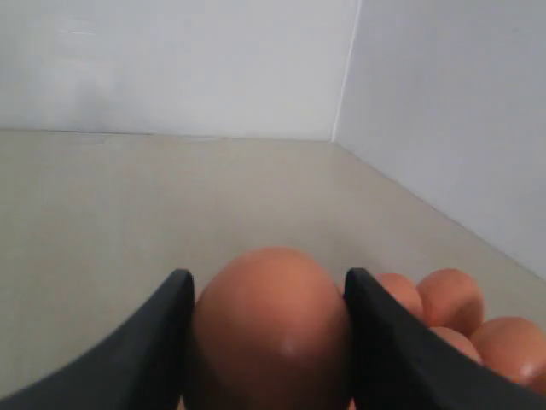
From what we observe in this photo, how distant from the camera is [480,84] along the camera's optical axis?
0.483 meters

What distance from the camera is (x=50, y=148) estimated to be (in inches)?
22.01

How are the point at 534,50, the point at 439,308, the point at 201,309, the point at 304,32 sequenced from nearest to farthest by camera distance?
the point at 201,309 → the point at 439,308 → the point at 534,50 → the point at 304,32

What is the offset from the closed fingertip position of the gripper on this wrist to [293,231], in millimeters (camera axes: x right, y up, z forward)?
(24, -15, 324)

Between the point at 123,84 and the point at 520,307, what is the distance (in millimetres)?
557

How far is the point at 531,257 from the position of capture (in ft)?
1.438

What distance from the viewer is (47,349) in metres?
0.254

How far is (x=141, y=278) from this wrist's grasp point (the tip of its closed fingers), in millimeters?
239

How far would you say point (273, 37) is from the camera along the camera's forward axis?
651 millimetres

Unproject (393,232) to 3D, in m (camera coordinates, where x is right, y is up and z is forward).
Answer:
(0.137, -0.051, 0.475)

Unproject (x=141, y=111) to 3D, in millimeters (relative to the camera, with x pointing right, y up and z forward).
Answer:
(-198, 114, 638)

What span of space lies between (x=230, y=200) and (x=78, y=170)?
18.9 cm

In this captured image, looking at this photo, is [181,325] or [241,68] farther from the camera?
[241,68]

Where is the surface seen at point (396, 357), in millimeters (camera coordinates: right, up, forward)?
(23, -31, 77)

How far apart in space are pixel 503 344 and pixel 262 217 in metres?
0.282

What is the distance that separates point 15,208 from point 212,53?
1.157ft

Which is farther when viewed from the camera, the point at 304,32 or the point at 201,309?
the point at 304,32

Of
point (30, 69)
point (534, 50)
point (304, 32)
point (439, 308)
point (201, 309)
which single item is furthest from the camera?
point (304, 32)

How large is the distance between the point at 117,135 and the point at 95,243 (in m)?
0.319

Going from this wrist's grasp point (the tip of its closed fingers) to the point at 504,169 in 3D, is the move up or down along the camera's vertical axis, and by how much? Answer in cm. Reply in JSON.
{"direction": "up", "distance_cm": 5.1}

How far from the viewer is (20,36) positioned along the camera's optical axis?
0.543 meters

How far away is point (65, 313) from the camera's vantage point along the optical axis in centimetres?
28.5

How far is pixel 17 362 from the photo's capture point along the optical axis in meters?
0.242

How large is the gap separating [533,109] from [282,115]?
0.383 meters

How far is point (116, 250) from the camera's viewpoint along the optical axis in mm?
363

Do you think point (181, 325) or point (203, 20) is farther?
point (203, 20)

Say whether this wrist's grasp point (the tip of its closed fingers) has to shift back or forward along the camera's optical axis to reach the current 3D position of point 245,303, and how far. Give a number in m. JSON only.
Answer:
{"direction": "back", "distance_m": 0.030}
